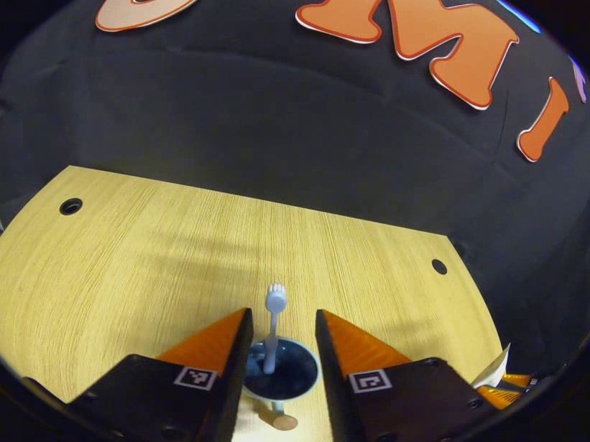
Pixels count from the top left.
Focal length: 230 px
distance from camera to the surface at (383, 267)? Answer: Approx. 43.9 cm
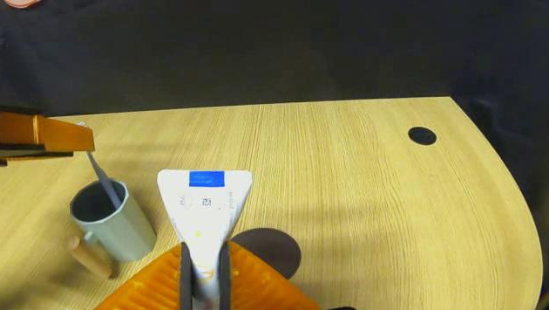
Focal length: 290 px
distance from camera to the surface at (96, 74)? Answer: Approx. 54.1 cm
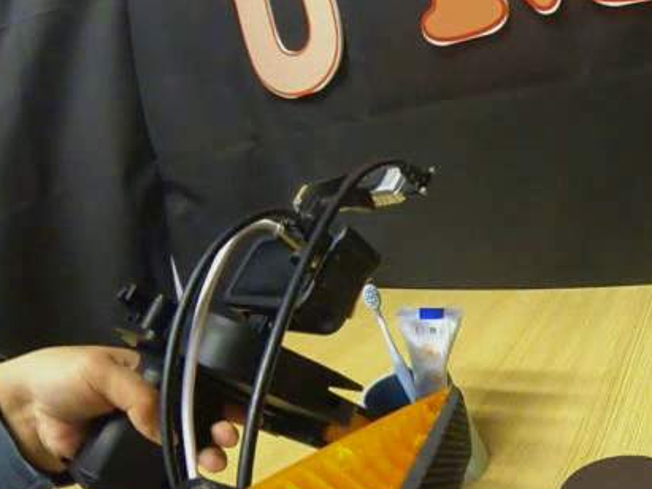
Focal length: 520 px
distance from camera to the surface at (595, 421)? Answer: Approx. 39.6 cm
